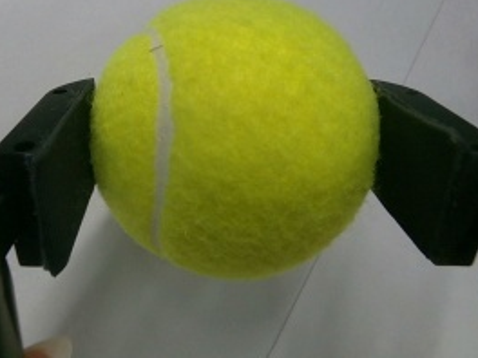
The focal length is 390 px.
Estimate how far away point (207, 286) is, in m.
0.13
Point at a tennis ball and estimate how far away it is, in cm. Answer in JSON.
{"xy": [234, 145], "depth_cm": 7.7}
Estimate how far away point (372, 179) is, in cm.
9.4
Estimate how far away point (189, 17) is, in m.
0.09
